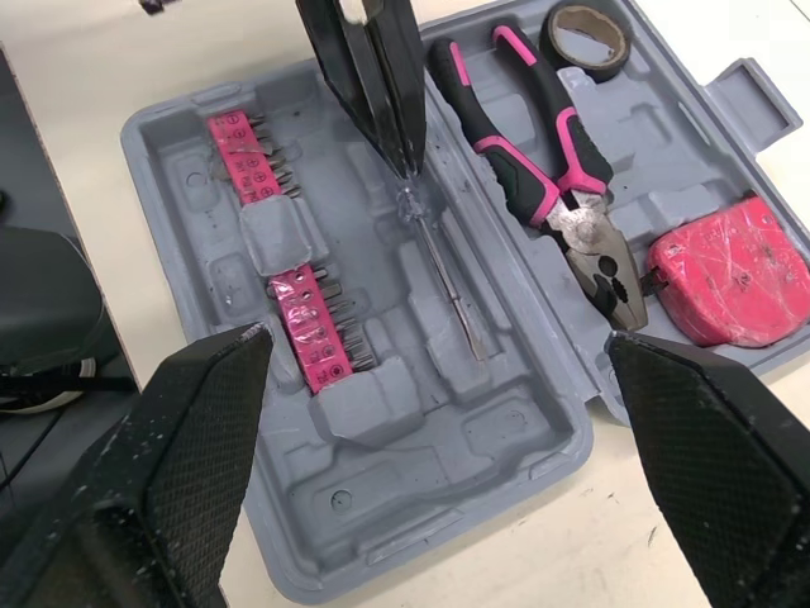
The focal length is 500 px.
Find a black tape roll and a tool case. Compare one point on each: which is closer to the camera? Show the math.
Black tape roll: pixel (595, 22), depth ≈ 24.8 cm
Tool case: pixel (384, 465), depth ≈ 17.7 cm
Comparison: 17.7 < 24.8
Closer: tool case
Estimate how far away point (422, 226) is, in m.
0.200
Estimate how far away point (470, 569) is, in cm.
17.6
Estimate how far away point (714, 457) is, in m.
0.068
